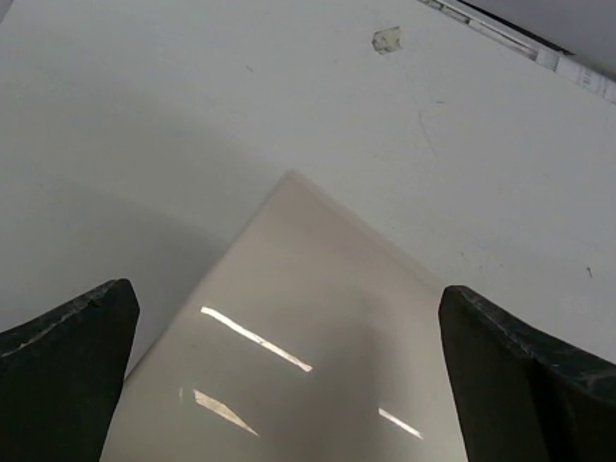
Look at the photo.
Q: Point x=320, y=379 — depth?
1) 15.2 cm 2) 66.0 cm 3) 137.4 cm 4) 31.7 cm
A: 1)
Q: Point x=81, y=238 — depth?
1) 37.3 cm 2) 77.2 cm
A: 1)
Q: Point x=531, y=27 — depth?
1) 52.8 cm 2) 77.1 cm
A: 1)
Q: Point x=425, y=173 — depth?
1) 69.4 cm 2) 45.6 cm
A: 2)
